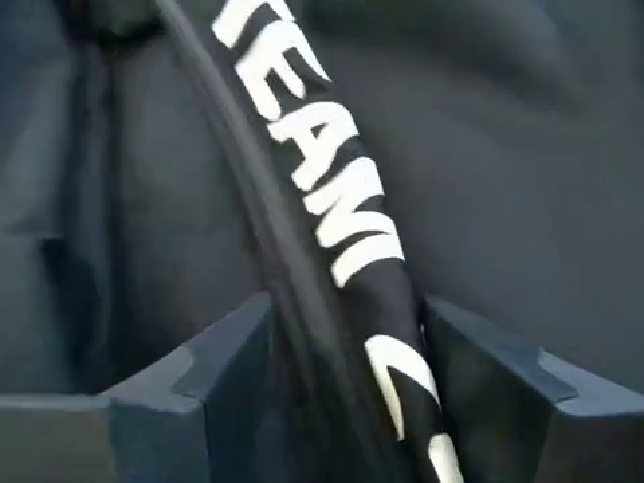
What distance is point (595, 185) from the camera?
12.9 centimetres

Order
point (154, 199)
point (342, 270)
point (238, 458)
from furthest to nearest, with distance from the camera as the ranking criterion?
1. point (154, 199)
2. point (342, 270)
3. point (238, 458)

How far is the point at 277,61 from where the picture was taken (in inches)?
5.13

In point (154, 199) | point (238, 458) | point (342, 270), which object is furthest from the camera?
point (154, 199)

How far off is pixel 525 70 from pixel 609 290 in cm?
7.0

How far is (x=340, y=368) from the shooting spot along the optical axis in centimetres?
10.4

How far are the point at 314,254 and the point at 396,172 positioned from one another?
42mm

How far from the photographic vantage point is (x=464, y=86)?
5.56 inches

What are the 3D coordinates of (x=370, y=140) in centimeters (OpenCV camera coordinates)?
(1.6, -3.3, 14.1)

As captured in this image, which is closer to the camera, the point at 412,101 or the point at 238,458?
the point at 238,458

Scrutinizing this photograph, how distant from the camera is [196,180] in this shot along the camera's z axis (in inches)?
6.07

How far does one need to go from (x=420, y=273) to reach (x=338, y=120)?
0.049 m

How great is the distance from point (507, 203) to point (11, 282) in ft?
0.506

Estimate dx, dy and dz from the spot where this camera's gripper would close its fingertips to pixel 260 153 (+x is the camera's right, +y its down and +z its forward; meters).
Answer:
(-0.023, -0.045, 0.015)

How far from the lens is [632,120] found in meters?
0.131

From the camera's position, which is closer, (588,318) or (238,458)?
(238,458)

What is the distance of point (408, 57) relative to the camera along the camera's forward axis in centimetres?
14.4

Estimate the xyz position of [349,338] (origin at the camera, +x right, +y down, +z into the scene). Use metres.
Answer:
(0.007, 0.024, 0.106)

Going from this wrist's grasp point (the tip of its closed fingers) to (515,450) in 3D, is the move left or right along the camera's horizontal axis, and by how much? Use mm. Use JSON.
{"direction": "right", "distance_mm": 22}

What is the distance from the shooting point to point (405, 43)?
144 millimetres

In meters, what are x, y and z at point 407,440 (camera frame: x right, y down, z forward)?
(0.018, 0.043, 0.093)

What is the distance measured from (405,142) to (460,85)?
0.085ft

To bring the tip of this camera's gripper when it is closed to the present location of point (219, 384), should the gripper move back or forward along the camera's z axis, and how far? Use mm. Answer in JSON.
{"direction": "back", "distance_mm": 46}

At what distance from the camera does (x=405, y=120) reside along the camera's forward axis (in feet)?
0.467

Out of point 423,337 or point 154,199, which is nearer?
point 423,337

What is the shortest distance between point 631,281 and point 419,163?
66 mm

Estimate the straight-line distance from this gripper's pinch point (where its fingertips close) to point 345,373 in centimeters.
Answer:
1.3
